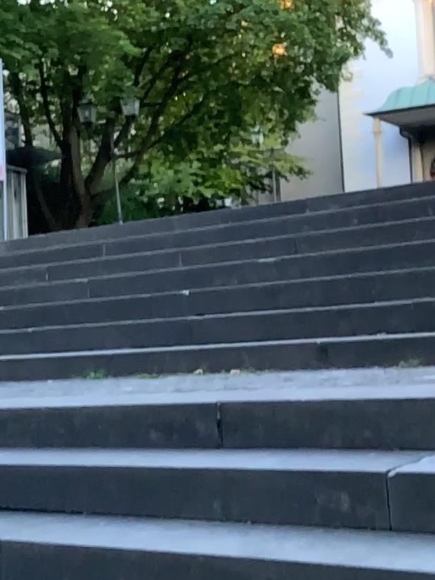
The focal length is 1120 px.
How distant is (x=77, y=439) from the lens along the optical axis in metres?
3.89

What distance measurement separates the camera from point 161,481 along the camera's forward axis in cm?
330

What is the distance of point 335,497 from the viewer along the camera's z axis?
9.39 ft

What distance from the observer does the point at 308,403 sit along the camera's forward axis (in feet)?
11.1

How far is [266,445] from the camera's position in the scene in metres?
3.33
